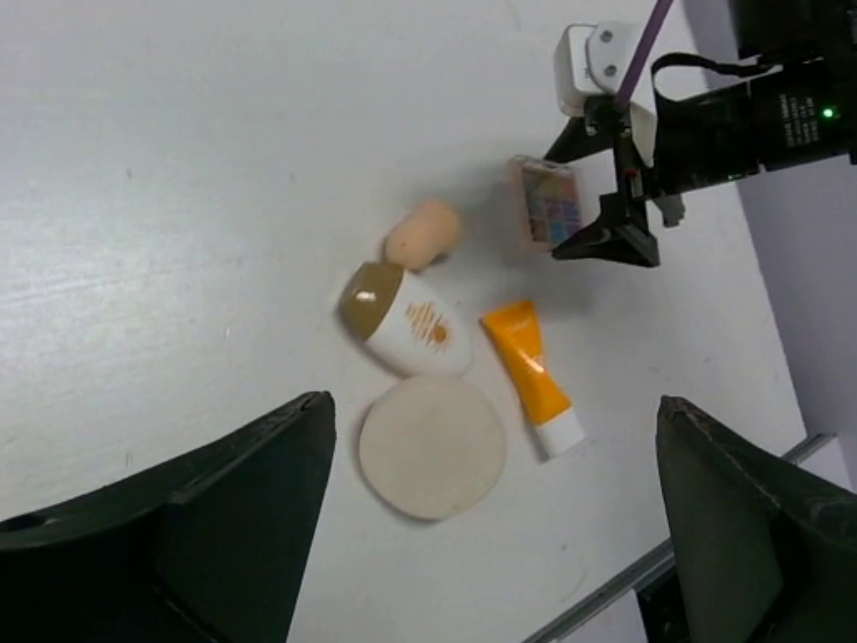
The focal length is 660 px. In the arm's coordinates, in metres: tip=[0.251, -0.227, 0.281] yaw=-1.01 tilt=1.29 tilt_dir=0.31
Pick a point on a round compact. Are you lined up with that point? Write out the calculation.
Round compact: pixel (432, 447)
Spot straight below the gripper: (182, 481)
Error right in the picture ≈ 0.126 m
Error up in the picture ≈ 0.025 m
Picture right, in the arm's axes = (cos(yaw), sin(yaw)) = (cos(-1.01), sin(-1.01)) = (0.532, -0.847)
Picture up, in the arm's axes = (-sin(yaw), cos(yaw)) = (0.847, 0.532)
Move = error right × picture right + error up × picture up = 0.126 × (0.532, -0.847) + 0.025 × (0.847, 0.532) = (0.088, -0.093) m
Target = tip + move = (0.251, -0.227) + (0.088, -0.093) = (0.339, -0.320) m
Length of the move = √(0.088² + (-0.093)²) = 0.128 m
Lined up (within 0.02 m)? 0.128 ≥ 0.02, so no
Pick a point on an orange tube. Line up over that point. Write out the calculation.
Orange tube: pixel (532, 375)
Spot straight below the gripper: (182, 481)
Error right in the picture ≈ 0.216 m
Error up in the picture ≈ 0.086 m
Picture right, in the arm's axes = (cos(yaw), sin(yaw)) = (cos(-1.01), sin(-1.01)) = (0.532, -0.847)
Picture up, in the arm's axes = (-sin(yaw), cos(yaw)) = (0.847, 0.532)
Move = error right × picture right + error up × picture up = 0.216 × (0.532, -0.847) + 0.086 × (0.847, 0.532) = (0.188, -0.137) m
Target = tip + move = (0.251, -0.227) + (0.188, -0.137) = (0.439, -0.364) m
Length of the move = √(0.188² + (-0.137)²) = 0.233 m
Lined up before moving (within 0.02 m)? 0.233 ≥ 0.02, so no
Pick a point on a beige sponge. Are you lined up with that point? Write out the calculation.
Beige sponge: pixel (420, 234)
Spot straight below the gripper: (182, 481)
Error right in the picture ≈ 0.110 m
Error up in the picture ≈ 0.161 m
Picture right, in the arm's axes = (cos(yaw), sin(yaw)) = (cos(-1.01), sin(-1.01)) = (0.532, -0.847)
Picture up, in the arm's axes = (-sin(yaw), cos(yaw)) = (0.847, 0.532)
Move = error right × picture right + error up × picture up = 0.110 × (0.532, -0.847) + 0.161 × (0.847, 0.532) = (0.195, -0.008) m
Target = tip + move = (0.251, -0.227) + (0.195, -0.008) = (0.446, -0.235) m
Length of the move = √(0.195² + (-0.008)²) = 0.195 m
Lined up (within 0.02 m)? 0.195 ≥ 0.02, so no
